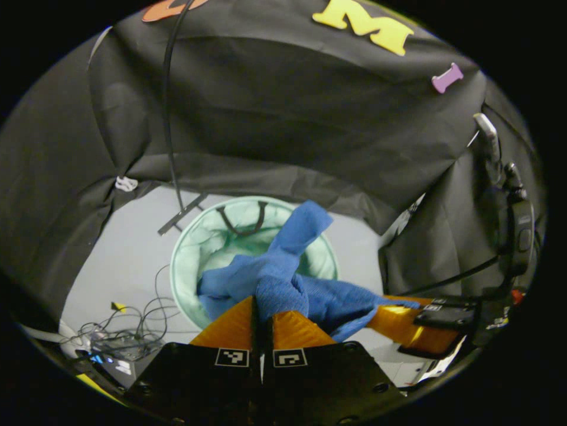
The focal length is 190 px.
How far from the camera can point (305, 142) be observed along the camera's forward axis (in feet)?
2.303

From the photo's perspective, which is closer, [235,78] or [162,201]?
[235,78]

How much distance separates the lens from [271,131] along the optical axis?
649 millimetres

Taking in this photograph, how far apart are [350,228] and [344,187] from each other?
276mm

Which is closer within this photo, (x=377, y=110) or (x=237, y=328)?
(x=237, y=328)

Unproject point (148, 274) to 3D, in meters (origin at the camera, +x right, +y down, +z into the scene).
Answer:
(-0.511, 0.271, 0.552)

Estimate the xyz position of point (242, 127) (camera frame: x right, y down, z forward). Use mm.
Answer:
(-146, -364, 628)

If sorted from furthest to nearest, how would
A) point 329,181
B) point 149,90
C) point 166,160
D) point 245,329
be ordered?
point 329,181 → point 166,160 → point 149,90 → point 245,329

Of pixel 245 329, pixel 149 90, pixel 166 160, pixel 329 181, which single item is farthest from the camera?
pixel 329 181

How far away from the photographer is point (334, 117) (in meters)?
0.607

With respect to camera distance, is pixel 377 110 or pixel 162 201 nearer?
pixel 377 110

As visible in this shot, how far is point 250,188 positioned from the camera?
84.6cm

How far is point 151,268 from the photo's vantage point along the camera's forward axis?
0.574 meters

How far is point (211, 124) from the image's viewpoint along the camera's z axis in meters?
0.604

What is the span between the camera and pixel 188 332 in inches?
18.64

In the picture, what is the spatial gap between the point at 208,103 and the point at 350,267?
1039 mm

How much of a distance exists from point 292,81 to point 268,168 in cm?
43.5

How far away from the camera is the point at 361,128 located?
0.641m

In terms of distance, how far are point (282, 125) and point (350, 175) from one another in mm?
431

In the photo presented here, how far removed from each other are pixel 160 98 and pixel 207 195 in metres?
0.561

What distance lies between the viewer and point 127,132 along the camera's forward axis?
1.742 ft

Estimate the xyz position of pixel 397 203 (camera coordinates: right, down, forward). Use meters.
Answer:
(0.640, -0.059, 0.924)

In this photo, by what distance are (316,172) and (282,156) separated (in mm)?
196
